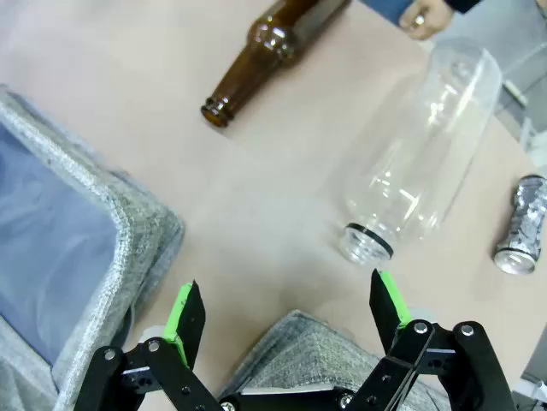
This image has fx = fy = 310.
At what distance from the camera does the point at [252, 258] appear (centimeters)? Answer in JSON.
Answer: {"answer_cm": 25.1}
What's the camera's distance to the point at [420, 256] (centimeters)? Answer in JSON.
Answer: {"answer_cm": 26.9}
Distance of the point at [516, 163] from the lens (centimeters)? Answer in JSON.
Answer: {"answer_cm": 29.9}
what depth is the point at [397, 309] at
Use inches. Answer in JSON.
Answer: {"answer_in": 4.3}
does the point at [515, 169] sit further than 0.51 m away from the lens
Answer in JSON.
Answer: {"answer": false}
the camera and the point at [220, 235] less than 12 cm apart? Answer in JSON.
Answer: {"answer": false}
